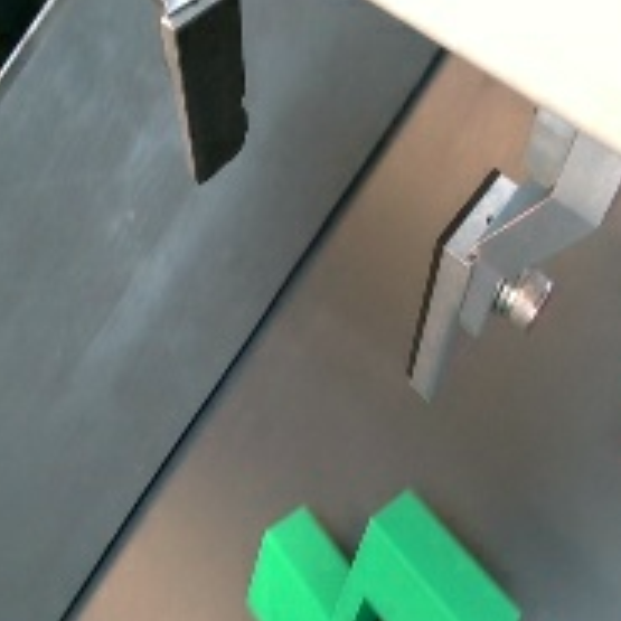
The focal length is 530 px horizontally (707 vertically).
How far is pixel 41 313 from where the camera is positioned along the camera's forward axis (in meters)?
0.35

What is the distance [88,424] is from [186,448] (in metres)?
0.07

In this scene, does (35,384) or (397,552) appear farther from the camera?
(35,384)

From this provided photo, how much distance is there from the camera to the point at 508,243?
0.339 feet

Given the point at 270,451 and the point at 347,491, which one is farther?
the point at 270,451

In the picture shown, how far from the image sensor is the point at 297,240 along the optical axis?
383mm

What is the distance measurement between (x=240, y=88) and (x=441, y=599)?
16.0 cm

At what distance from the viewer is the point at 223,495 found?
0.35m

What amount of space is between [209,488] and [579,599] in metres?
0.23

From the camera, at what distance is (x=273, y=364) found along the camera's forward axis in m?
0.37

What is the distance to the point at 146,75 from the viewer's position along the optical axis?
35.3cm

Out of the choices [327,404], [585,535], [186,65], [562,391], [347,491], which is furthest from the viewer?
[327,404]

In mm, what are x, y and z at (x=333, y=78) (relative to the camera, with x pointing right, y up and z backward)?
(16, 124, -385)

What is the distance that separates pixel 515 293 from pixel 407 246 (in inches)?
10.27

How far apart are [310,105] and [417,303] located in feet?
0.43

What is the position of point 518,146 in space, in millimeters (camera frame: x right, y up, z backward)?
(139, 82, -363)

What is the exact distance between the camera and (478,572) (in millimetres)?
221

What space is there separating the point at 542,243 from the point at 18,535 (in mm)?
373

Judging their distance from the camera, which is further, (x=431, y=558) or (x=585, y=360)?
(x=585, y=360)

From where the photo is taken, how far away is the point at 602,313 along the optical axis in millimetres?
309

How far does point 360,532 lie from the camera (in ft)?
1.03

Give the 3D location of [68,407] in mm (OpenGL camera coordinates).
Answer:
(-168, -51, -353)

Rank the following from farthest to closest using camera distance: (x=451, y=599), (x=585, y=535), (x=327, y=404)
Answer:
1. (x=327, y=404)
2. (x=585, y=535)
3. (x=451, y=599)
